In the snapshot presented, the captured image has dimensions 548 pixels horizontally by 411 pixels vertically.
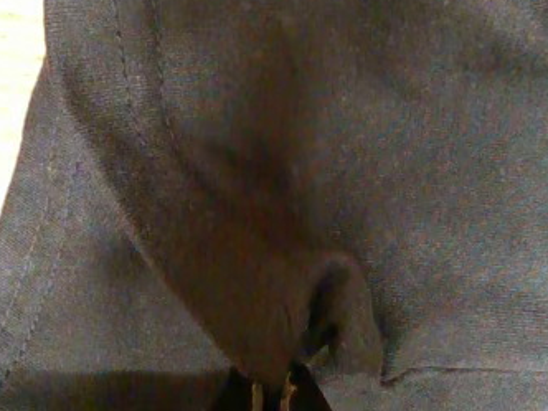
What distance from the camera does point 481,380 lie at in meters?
0.118

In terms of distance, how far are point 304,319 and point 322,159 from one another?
0.035 metres

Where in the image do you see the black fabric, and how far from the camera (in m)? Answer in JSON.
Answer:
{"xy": [238, 226], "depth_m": 0.115}

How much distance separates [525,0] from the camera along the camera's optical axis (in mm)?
102

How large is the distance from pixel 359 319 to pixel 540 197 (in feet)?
0.150

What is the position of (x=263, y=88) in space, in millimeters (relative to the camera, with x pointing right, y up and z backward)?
(-2, 25, -112)

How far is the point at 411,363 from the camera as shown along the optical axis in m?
0.118

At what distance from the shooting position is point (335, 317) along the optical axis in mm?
117

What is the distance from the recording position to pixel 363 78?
11.0 centimetres

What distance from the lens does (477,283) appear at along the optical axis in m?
0.114

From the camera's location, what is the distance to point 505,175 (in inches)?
4.37

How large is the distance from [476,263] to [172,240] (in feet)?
0.212

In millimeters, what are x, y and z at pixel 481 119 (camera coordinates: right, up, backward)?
(42, 18, -109)

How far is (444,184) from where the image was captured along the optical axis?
0.112 m

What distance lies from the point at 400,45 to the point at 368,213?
3.5 cm
